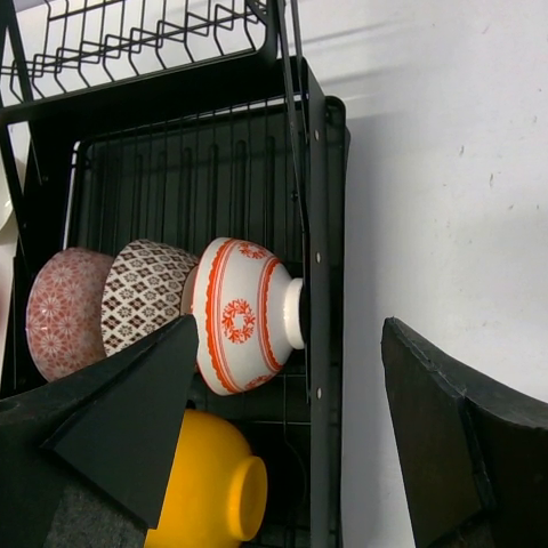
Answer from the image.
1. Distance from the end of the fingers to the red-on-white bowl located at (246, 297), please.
0.137m
